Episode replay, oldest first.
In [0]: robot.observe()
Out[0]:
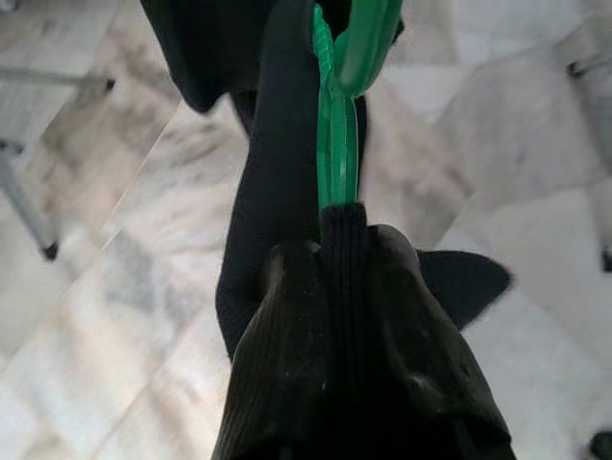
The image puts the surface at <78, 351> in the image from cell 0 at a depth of seven hundred seventy-one millimetres.
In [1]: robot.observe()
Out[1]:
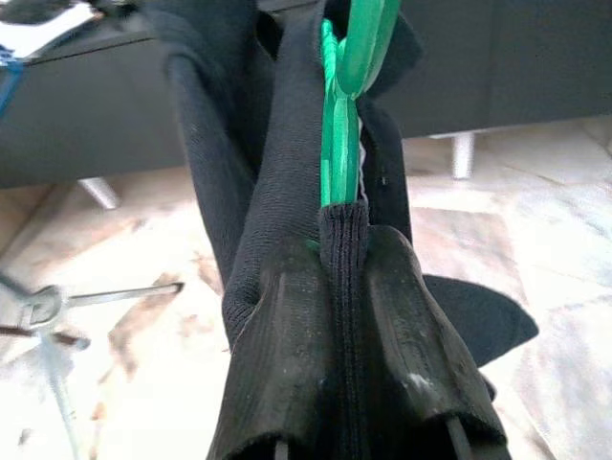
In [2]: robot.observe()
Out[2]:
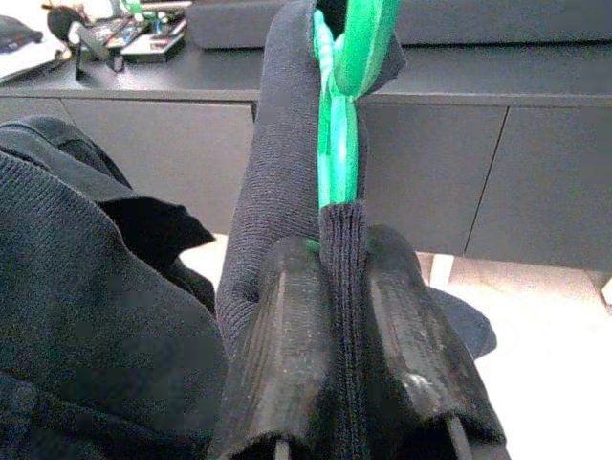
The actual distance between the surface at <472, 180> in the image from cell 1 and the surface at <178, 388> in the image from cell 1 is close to nine hundred thirteen millimetres.
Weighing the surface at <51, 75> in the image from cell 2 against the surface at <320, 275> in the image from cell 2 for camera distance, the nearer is the surface at <320, 275> in the image from cell 2.
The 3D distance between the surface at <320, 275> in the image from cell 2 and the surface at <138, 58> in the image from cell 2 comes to eight hundred forty-two millimetres.
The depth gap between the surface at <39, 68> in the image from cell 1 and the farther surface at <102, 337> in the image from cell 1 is one hundred seventy-seven millimetres.
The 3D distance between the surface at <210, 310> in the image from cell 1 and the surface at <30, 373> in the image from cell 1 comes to four hundred ninety-seven millimetres.
